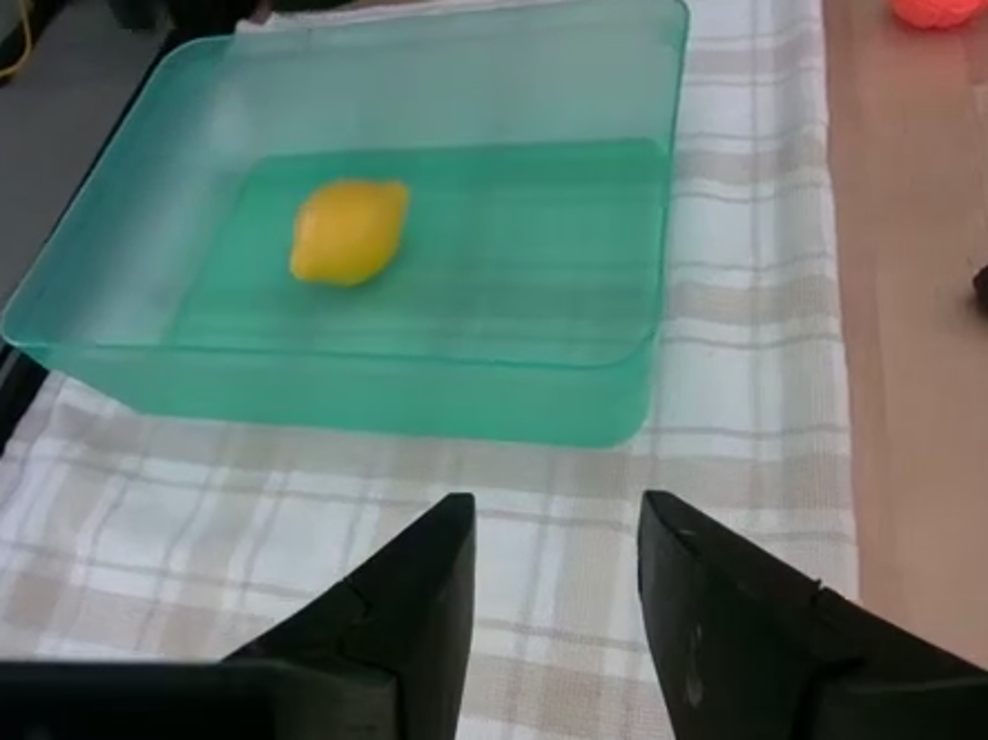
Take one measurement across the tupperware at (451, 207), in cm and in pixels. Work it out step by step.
Physical size ≈ 25.6 cm
Endpoints: (87, 180), (665, 224)
Size in the image = √((665 − 87)² + (224 − 180)²) = 580 px
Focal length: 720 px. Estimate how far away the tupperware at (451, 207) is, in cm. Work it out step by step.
Distance from the camera = focal length × physical size / size in the image = 720 × 25.6 / 580 = 31.8 cm
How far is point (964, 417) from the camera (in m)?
0.248
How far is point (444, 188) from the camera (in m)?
0.360
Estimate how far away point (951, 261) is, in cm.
28.1
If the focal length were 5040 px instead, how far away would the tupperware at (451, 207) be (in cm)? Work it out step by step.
Distance from the camera = focal length × physical size / size in the image = 5040 × 25.6 / 580 = 222.5 cm
